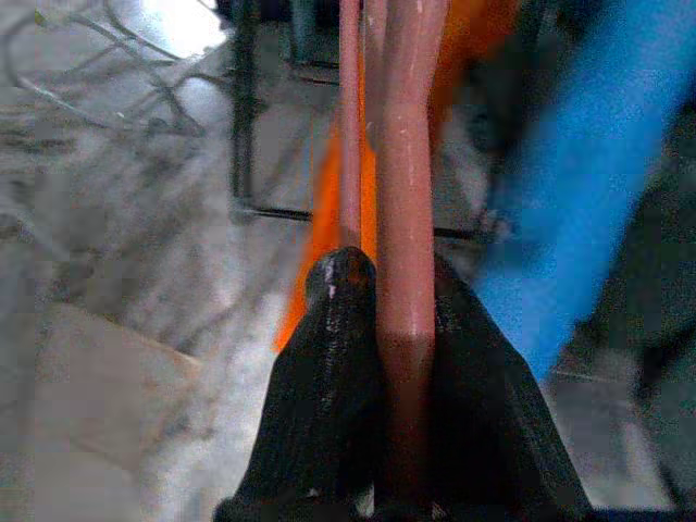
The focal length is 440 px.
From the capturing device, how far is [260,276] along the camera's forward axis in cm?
93.7

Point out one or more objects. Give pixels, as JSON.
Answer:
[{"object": "salmon-pink hanger", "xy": [405, 162]}]

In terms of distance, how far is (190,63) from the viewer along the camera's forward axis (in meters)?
1.11

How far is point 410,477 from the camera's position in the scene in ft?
0.20

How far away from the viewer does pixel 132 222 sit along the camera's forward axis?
999 millimetres

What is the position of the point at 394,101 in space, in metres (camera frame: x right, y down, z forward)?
(0.007, -0.024, 0.069)

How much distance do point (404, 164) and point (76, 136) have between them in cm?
136.0

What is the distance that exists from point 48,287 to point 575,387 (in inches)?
41.47

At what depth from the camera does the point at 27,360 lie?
783mm

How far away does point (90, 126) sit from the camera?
3.952ft

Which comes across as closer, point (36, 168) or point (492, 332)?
point (492, 332)

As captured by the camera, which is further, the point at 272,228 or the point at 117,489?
the point at 272,228

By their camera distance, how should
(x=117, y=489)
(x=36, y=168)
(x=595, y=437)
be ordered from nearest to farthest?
(x=117, y=489) → (x=595, y=437) → (x=36, y=168)

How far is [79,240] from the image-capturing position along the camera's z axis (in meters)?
0.95

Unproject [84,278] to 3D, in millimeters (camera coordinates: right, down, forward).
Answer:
(-534, 43, 894)

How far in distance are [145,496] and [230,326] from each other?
306 millimetres

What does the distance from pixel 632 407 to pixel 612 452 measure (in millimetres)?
111

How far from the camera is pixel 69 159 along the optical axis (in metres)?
1.11
